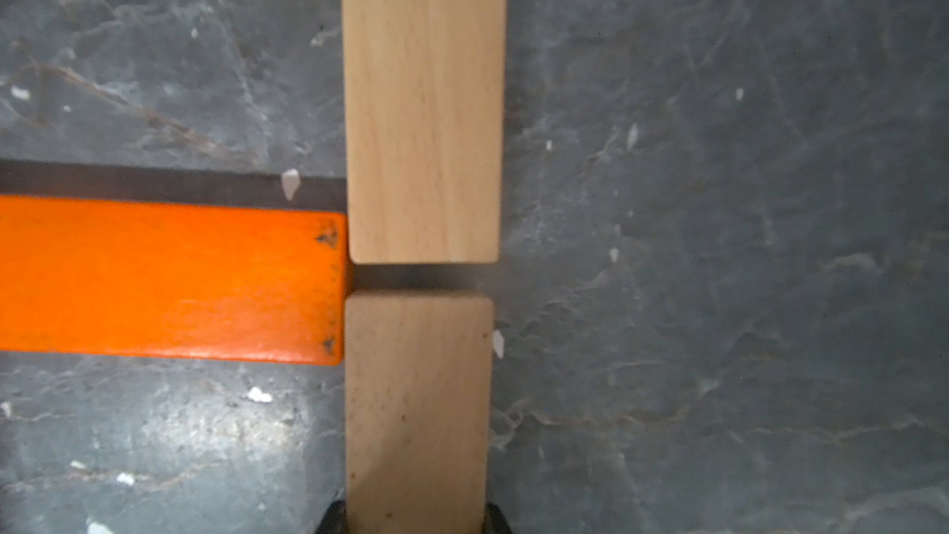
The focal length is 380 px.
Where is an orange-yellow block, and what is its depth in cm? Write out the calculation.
Position in the image: (11, 273)
Opposite edges: (112, 354), (118, 202)
Span in pixels = √((118 − 112)² + (354 − 202)²) = 152 px
True span ≈ 2.8 cm
Distance from the camera = focal length × true span ÷ span in pixels = 380 × 2.8 ÷ 152 = 7.0 cm
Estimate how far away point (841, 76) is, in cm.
8.4
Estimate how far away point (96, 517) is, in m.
0.097
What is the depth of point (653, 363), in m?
0.093
